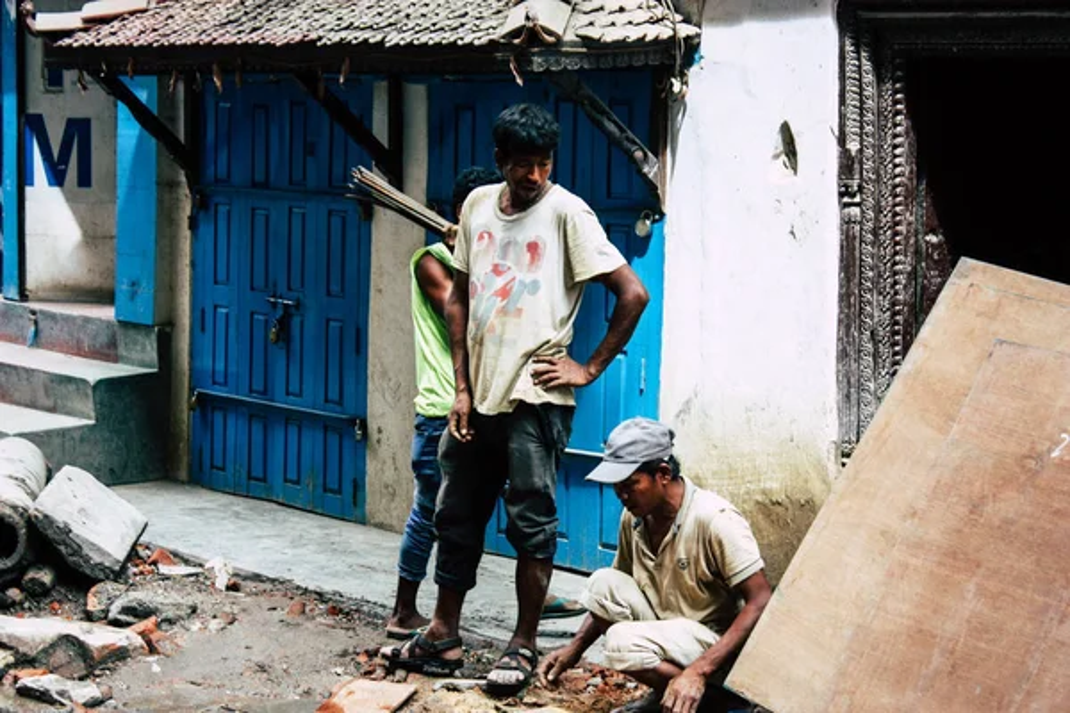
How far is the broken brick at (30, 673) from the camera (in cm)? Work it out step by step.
Edges: (7, 677), (44, 668)
True size ~ 15.1 cm
Size in pixels = sqrt((44 - 7)**2 + (677 - 668)**2) = 38 px
Focal length ~ 1760 px
Depth = focal length * true size / size in pixels = 1760 * 15.1 / 38 = 699.4 cm
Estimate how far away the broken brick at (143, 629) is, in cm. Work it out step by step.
Edges: (128, 627), (158, 627)
True size ~ 13.3 cm
Size in pixels = 158 - 128 = 30 px
Depth = focal length * true size / size in pixels = 1760 * 13.3 / 30 = 780.3 cm
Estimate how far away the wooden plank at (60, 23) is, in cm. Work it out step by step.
Edges: (28, 22), (83, 20)
True size ~ 33.2 cm
Size in pixels = sqrt((83 - 28)**2 + (22 - 20)**2) = 55 px
Depth = focal length * true size / size in pixels = 1760 * 33.2 / 55 = 1062.4 cm
